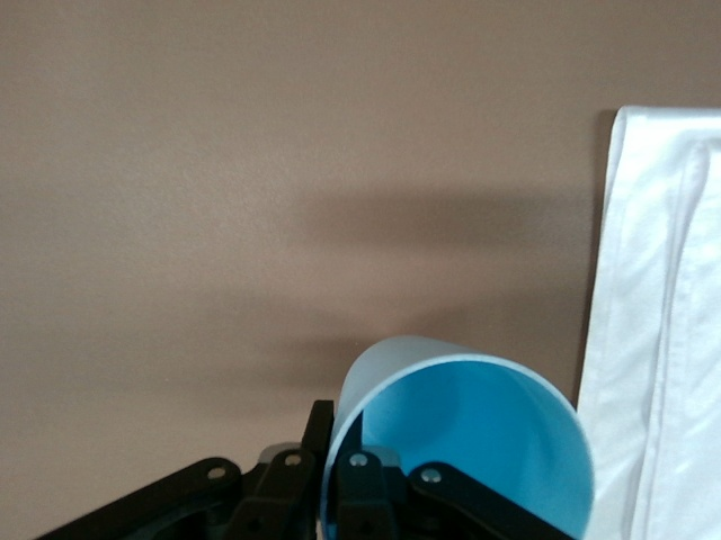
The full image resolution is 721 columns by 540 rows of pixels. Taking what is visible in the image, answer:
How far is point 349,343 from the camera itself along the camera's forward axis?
249 millimetres

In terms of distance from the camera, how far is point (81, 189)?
23.6 cm

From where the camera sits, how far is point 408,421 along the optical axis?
0.662 feet

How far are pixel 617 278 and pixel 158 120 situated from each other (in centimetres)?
26.7

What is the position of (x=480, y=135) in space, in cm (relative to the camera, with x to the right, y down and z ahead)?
(6.3, -7.5, 23.5)

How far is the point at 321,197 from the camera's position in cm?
23.8

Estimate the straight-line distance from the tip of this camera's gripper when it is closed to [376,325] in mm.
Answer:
92

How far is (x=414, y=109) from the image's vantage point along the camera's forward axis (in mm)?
233

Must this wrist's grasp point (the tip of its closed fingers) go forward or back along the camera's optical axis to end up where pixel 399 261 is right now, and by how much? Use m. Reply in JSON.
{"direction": "forward", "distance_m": 0.079}

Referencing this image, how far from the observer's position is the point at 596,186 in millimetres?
239

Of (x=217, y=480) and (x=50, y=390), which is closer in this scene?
(x=217, y=480)

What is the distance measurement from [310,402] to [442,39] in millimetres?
212

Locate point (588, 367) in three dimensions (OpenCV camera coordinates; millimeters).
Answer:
(130, 54, 251)

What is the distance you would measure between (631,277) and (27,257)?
33.7cm

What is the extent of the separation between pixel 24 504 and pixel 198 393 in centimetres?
12.7

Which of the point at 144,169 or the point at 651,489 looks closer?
the point at 144,169

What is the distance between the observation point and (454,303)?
0.809 ft

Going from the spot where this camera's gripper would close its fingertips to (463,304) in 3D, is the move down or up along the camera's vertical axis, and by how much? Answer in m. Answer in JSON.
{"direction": "up", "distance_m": 0.046}

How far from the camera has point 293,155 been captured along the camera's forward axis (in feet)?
0.771

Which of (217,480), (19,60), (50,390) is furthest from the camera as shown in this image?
(50,390)

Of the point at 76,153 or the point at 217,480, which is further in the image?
the point at 76,153

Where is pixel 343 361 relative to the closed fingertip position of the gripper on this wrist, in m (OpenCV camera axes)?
(-0.002, -0.012, 0.086)

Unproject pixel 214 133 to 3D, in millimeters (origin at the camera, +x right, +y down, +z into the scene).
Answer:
(-80, -76, 233)

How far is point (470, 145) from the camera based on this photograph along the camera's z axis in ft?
0.772

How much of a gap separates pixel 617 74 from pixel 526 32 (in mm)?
54

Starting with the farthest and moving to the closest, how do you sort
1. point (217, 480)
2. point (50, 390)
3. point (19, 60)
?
point (50, 390) > point (19, 60) > point (217, 480)

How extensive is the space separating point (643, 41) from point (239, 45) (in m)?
0.214
